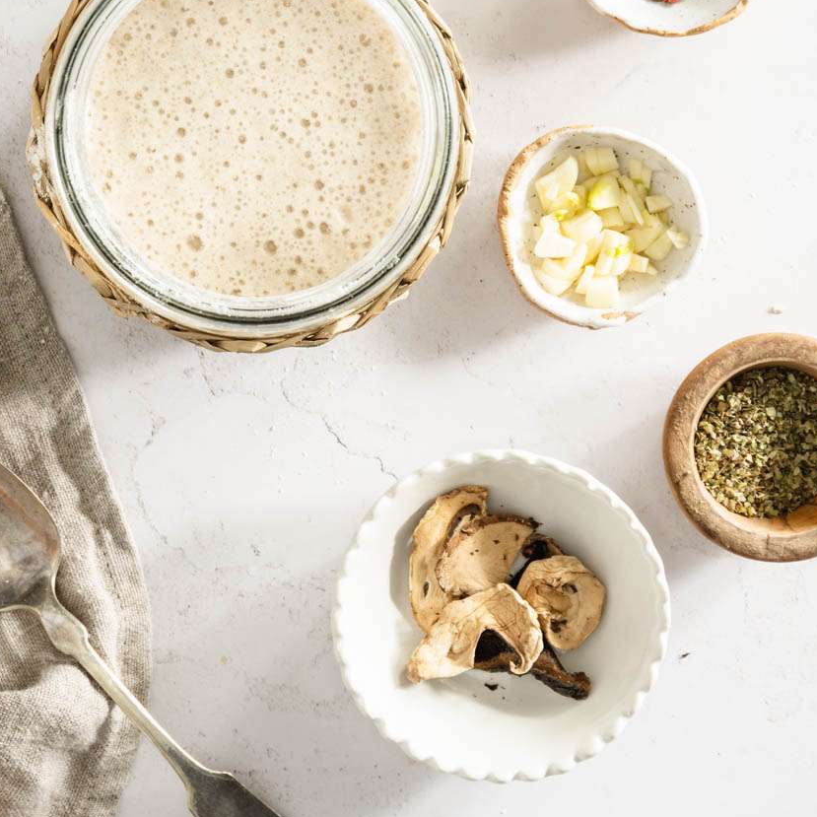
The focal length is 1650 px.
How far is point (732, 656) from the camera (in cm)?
53.3
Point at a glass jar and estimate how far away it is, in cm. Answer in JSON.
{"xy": [174, 292], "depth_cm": 45.2}
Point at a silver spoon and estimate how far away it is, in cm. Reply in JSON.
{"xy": [22, 571], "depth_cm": 50.5}
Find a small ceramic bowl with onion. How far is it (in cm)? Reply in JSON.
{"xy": [529, 223], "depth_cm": 50.5}
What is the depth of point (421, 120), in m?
0.463
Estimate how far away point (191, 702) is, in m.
0.526
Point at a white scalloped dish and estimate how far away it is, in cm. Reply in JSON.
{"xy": [513, 702], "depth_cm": 50.4}
